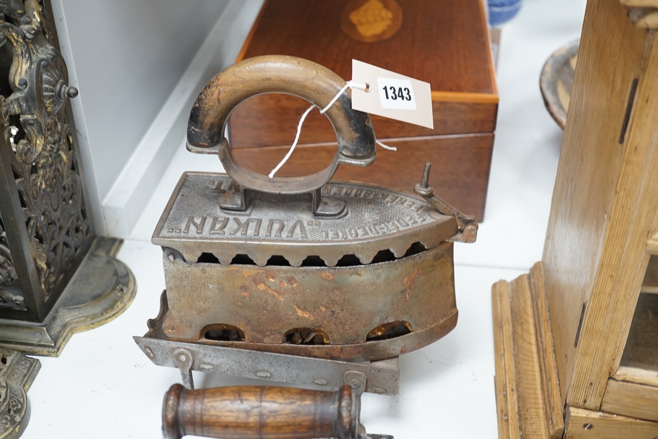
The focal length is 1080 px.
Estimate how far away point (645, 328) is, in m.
0.669
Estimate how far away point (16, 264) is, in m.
0.771
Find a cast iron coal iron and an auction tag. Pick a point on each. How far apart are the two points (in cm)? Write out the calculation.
Cast iron coal iron: at (299, 245), depth ≈ 67.7 cm
Auction tag: at (392, 95), depth ≈ 67.9 cm
Offset across the image ≈ 11.1 cm
Depth offset = 67.9 - 67.7 = 0.2 cm
Total distance = √(offset across the image² + depth offset²) = √(11.1² + 0.2²) = 11.1 cm
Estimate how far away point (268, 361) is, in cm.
71.9
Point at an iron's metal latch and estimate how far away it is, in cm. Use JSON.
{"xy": [447, 210], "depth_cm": 71.0}
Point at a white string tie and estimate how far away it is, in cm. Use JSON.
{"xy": [323, 111], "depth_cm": 67.1}
